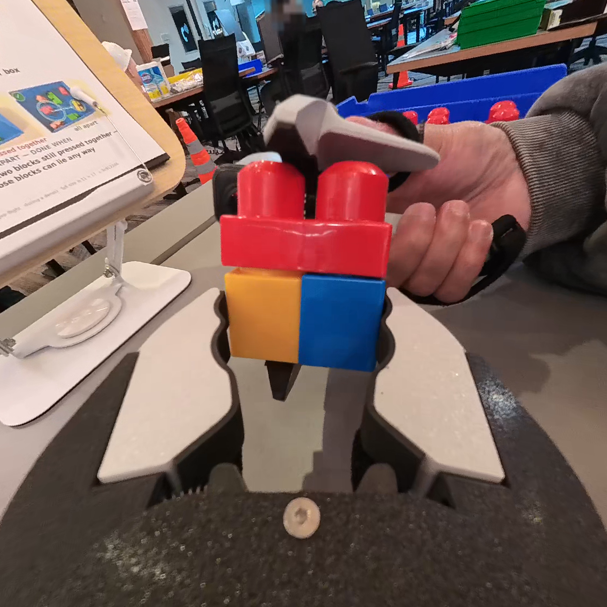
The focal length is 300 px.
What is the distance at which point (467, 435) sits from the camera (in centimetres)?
6.5

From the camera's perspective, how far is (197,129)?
2793mm

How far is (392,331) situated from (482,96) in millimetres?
472

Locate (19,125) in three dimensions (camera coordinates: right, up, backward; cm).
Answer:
(-22.4, 14.0, -24.2)

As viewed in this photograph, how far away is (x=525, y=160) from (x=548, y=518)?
7.83 inches

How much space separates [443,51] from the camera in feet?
4.41

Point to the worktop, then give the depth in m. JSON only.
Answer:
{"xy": [527, 340], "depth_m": 0.212}

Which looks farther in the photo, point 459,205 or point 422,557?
point 459,205

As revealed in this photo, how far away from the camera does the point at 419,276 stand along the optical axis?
0.563ft

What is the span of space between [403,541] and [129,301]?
0.40m

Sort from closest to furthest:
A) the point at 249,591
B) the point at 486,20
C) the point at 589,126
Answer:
the point at 249,591 < the point at 589,126 < the point at 486,20

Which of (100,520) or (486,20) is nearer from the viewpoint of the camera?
(100,520)

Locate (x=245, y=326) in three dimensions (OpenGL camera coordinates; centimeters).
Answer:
(-2.3, -1.0, -12.1)

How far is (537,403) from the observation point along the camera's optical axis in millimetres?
179

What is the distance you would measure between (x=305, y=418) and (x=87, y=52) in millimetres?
386

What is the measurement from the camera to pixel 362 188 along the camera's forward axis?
0.10 meters

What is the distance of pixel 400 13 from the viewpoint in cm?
460.8

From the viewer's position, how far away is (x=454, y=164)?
169 mm
